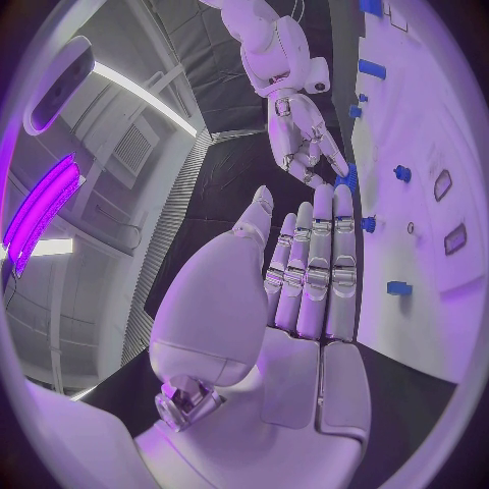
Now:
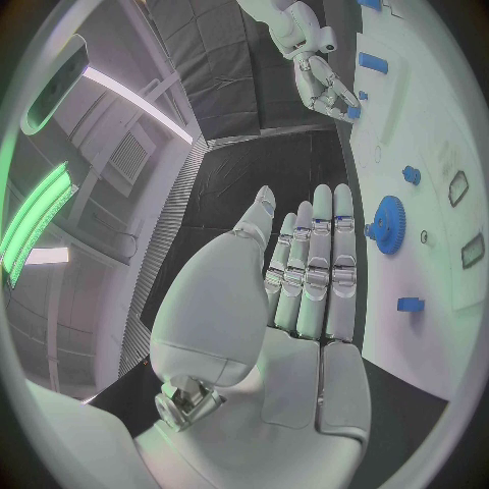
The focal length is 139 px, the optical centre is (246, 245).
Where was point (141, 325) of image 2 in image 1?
[144, 315]
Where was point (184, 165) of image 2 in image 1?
[188, 158]
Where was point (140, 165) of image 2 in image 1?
[143, 157]
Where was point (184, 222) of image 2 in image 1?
[188, 214]
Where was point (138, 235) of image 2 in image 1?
[141, 227]
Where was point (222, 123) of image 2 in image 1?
[227, 117]
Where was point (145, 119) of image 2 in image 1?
[149, 112]
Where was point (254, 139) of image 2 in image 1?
[258, 133]
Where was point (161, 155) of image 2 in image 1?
[165, 147]
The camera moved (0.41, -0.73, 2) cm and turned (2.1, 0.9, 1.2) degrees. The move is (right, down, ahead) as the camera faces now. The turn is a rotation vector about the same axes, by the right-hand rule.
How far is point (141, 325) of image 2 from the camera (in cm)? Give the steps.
Match in image 1: (144, 315)
Lens distortion: too large to triangulate
Estimated depth: about 106.3 cm
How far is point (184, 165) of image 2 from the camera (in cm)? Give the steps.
Match in image 1: (188, 158)
Lens distortion: too large to triangulate
Estimated depth: about 159.8 cm
